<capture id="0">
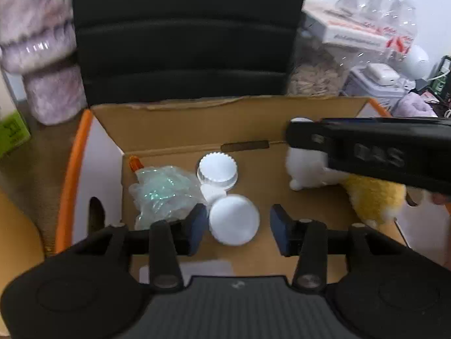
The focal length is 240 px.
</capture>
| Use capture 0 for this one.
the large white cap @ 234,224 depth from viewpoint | 7.8 inches |
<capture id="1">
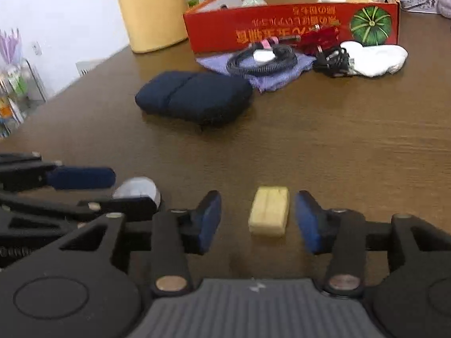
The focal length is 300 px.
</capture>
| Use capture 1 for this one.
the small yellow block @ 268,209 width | 0.9 inches |
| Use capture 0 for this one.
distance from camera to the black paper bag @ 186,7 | 8.5 inches |
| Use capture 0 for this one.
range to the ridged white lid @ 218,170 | 9.2 inches |
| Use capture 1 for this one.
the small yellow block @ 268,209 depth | 7.1 inches |
